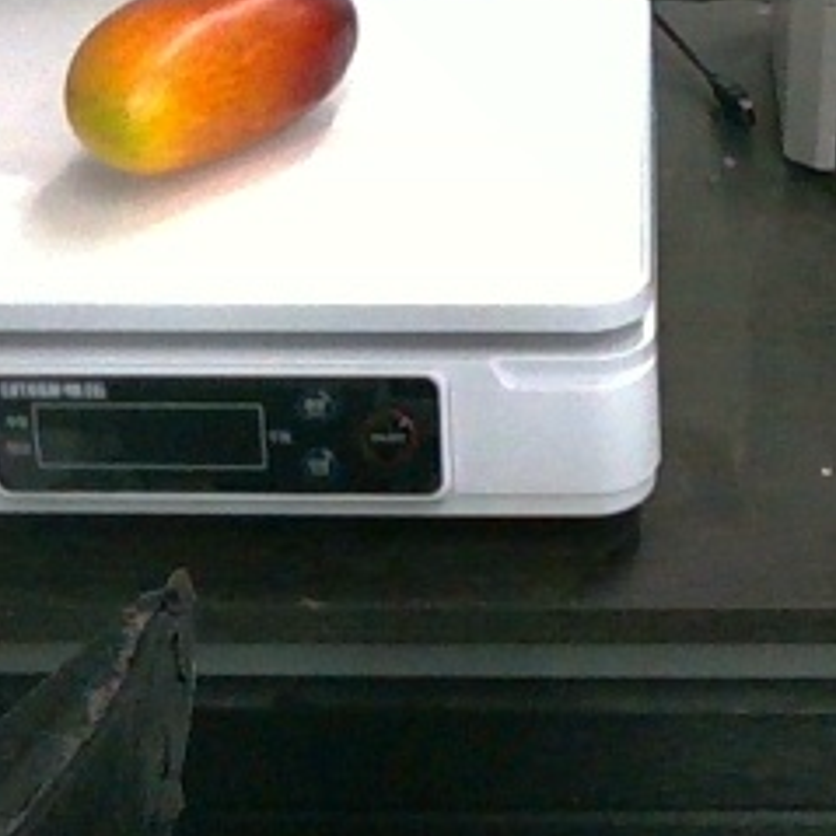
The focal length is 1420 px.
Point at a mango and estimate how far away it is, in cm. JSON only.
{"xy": [222, 54], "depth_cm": 44.5}
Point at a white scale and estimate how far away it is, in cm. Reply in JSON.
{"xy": [75, 365], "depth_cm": 40.1}
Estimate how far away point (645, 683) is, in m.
0.43
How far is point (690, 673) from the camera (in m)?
0.43
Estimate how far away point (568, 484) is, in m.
0.42
